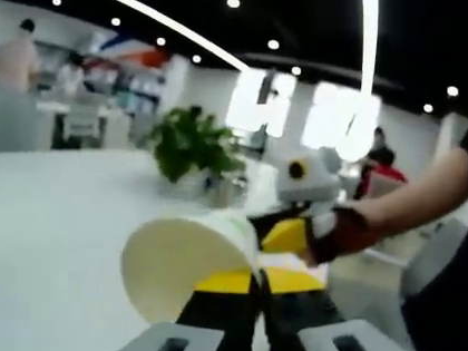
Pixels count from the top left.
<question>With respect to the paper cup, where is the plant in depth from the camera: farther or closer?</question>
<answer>Farther</answer>
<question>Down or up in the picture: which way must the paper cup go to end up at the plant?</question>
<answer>Up</answer>
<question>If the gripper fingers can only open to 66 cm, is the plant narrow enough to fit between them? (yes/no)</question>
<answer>Yes</answer>
